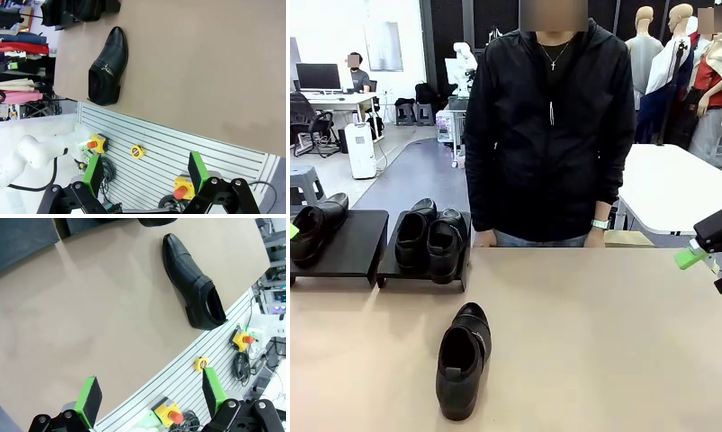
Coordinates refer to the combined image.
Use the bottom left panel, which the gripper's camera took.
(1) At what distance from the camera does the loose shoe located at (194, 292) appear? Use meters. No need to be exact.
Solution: ~0.44 m.
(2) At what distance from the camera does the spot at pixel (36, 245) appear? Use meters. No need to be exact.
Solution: ~0.26 m.
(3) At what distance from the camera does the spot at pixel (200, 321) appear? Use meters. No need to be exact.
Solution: ~0.47 m.
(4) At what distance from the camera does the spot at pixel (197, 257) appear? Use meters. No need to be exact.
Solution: ~0.54 m.
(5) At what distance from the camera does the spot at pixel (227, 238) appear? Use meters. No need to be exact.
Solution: ~0.61 m.
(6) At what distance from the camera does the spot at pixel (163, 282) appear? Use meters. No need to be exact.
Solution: ~0.47 m.
